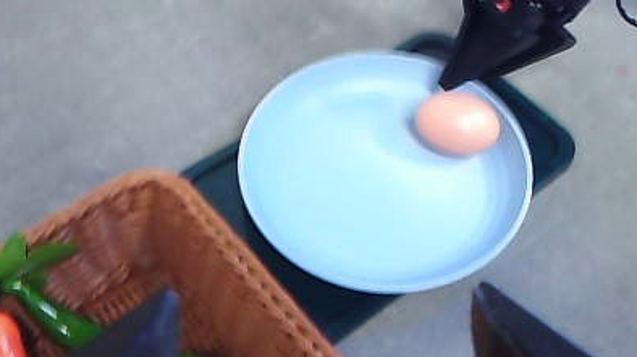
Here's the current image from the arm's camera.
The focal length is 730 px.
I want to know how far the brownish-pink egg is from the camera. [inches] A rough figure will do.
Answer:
21 inches
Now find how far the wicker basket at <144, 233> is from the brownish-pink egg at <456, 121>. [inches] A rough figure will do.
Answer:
9 inches
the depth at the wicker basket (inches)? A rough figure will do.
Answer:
18 inches
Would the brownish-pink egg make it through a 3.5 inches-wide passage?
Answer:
yes
